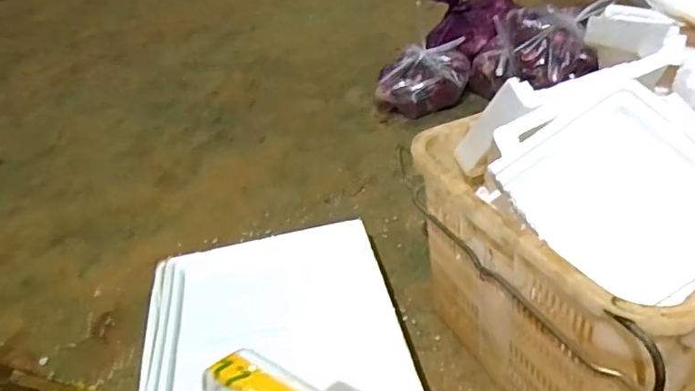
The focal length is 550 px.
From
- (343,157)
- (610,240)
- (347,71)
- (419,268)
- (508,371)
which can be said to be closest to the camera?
(610,240)

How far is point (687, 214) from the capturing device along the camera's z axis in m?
0.61

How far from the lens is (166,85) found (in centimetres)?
213.4

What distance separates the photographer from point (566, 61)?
1536mm

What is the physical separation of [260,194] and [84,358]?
592 mm

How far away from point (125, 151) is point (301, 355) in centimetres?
108.9

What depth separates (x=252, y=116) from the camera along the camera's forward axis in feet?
6.10

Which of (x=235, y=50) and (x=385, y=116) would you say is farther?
(x=235, y=50)

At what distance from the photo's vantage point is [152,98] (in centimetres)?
203.9

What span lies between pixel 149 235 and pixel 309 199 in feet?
1.29

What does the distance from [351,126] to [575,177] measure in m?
1.11

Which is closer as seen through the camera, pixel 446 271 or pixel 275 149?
pixel 446 271

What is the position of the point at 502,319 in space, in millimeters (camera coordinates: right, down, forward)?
(219, 175, 772)

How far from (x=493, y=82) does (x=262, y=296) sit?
40.74 inches

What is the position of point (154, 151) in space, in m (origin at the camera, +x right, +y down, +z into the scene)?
(-0.606, -0.138, 1.714)

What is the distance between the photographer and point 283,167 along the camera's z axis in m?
1.56

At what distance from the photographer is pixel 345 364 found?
0.87 metres

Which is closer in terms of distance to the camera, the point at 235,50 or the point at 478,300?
the point at 478,300

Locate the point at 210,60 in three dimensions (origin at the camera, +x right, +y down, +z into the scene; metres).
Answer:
(-0.567, -0.559, 2.260)

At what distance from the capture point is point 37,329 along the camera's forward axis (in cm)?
109.9

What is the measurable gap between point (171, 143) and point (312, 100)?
499 mm

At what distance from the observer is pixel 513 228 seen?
64.1cm

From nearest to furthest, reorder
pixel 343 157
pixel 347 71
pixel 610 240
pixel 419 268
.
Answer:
1. pixel 610 240
2. pixel 419 268
3. pixel 343 157
4. pixel 347 71
